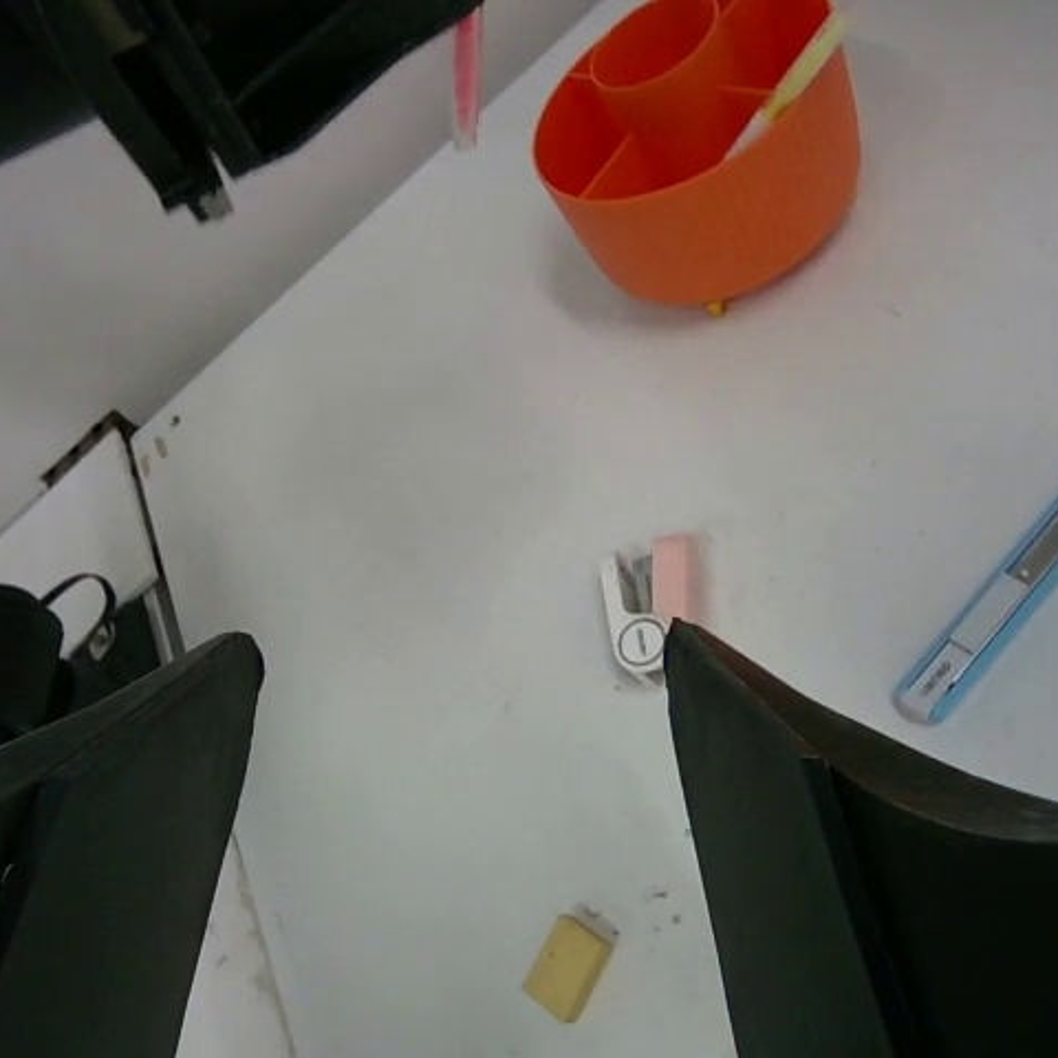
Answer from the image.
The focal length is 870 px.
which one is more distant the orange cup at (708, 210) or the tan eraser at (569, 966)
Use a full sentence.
Looking at the orange cup at (708, 210) and the tan eraser at (569, 966), the one further back is the orange cup.
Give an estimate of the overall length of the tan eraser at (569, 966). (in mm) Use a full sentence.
The true length of the tan eraser at (569, 966), not its pixel size, is 34 millimeters.
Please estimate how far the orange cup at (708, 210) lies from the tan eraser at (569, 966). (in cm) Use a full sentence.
distance from the orange cup at (708, 210) to the tan eraser at (569, 966) is roughly 32.1 centimeters
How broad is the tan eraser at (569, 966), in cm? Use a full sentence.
For the tan eraser at (569, 966), the width is 2.4 centimeters.
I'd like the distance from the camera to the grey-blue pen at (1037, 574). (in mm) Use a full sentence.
In this image, the depth of the grey-blue pen at (1037, 574) is roughly 311 millimeters.
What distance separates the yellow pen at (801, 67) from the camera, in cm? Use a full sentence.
From where the picture was taken, the yellow pen at (801, 67) is about 35.1 centimeters away.
